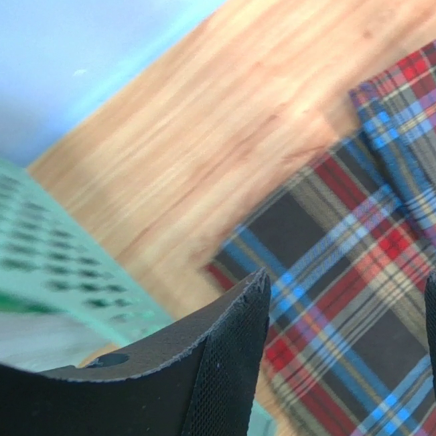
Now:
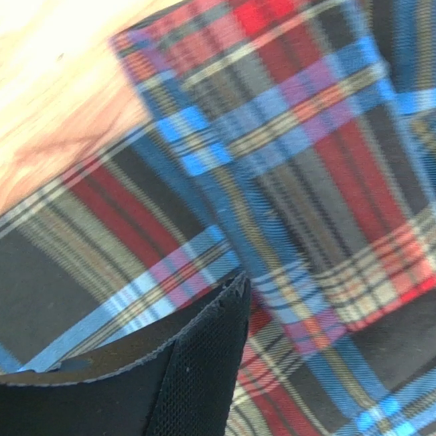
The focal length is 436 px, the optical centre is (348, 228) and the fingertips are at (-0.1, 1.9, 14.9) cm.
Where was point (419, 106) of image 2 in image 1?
out of view
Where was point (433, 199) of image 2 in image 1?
out of view
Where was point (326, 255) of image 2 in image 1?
out of view
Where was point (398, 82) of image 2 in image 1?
out of view
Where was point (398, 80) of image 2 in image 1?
out of view
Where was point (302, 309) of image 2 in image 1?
[434, 217]
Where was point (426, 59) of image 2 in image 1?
out of view
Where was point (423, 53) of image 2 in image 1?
out of view
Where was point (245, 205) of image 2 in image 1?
[403, 160]
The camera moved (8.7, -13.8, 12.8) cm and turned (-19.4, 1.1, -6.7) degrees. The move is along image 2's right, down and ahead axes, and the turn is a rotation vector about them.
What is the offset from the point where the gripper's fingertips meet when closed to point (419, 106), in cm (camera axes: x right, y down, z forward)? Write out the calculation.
Match in image 1: out of view, so can't triangulate
Depth ≈ 16.4 cm
Right of the camera = (x - centre x) · depth / focal length = (419 - 348) · 16.4 / 436 = 2.7 cm
Down from the camera = (y - centre y) · depth / focal length = (106 - 228) · 16.4 / 436 = -4.6 cm
From the fingertips = (right, down, depth) - fingertips = (2.7, -4.6, 16.4) - (-0.1, 1.9, 14.9) = (2.8, -6.5, 1.5) cm
Would closing now pinch that exact spot? no
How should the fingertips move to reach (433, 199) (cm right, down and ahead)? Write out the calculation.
Match in image 1: out of view, so can't triangulate
Depth ≈ 17.2 cm
Right of the camera = (x - centre x) · depth / focal length = (433 - 348) · 17.2 / 436 = 3.4 cm
Down from the camera = (y - centre y) · depth / focal length = (199 - 228) · 17.2 / 436 = -1.1 cm
From the fingertips = (right, down, depth) - fingertips = (3.4, -1.1, 17.2) - (-0.1, 1.9, 14.9) = (3.5, -3.0, 2.3) cm
Would closing now pinch that exact spot? no
